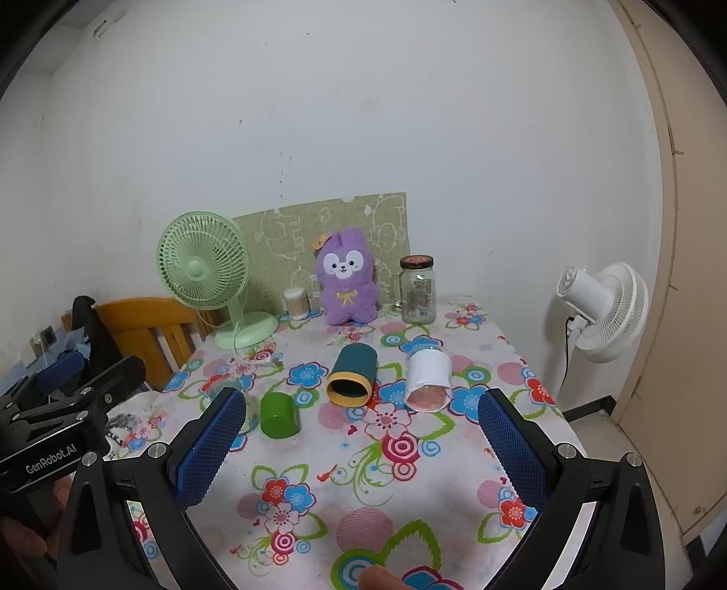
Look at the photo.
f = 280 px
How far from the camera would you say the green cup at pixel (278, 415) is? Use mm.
Roughly 333 millimeters
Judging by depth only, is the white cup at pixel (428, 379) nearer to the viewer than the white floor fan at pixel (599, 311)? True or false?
True
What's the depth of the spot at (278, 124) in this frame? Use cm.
Roughly 55.5 centimeters
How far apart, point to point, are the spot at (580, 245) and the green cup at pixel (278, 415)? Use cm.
Roughly 91.9 centimeters
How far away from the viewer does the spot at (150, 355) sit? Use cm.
Roughly 79.0 centimeters
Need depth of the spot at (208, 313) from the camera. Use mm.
Roughly 711 millimeters
